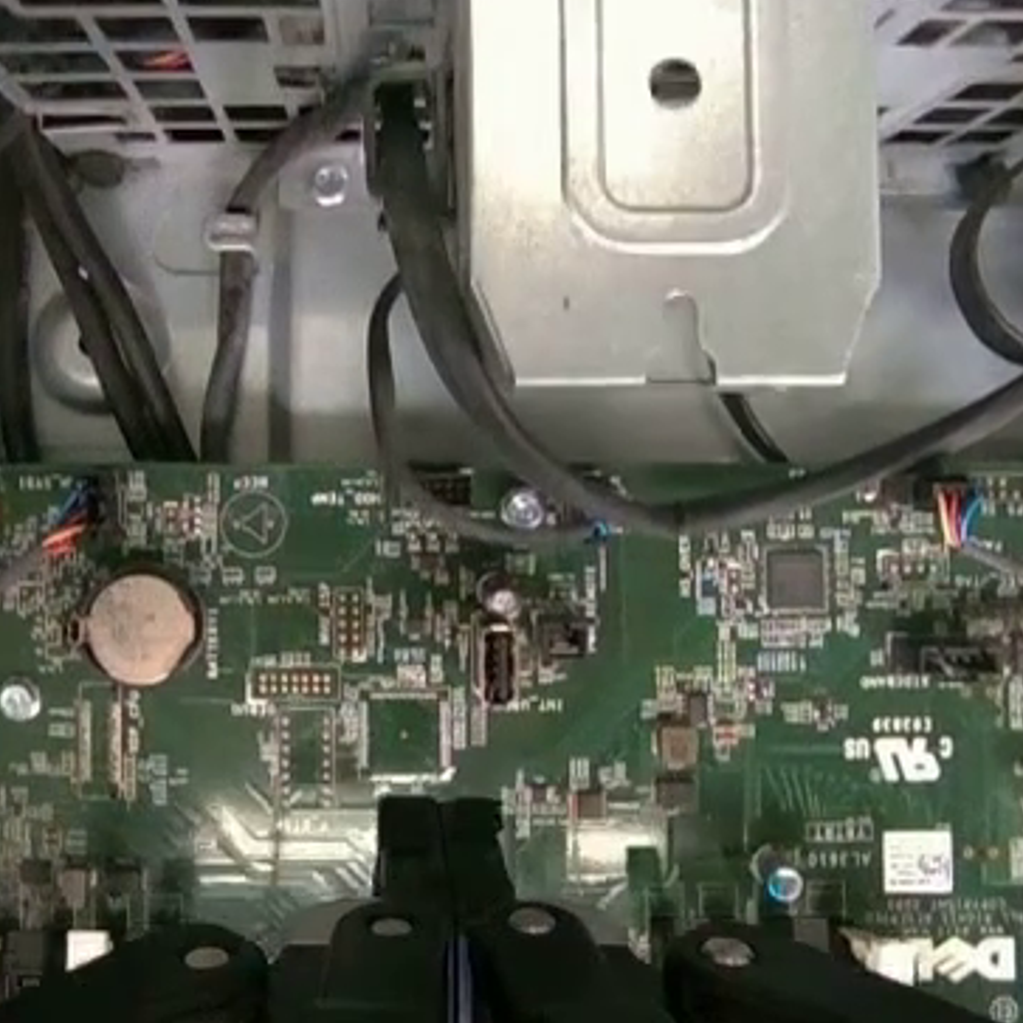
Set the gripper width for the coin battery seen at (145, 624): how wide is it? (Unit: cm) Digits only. 2.1
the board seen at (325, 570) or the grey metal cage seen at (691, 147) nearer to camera grey metal cage
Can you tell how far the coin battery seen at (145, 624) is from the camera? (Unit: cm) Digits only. 20.4
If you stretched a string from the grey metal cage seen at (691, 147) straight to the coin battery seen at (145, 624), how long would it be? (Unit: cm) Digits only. 12.8
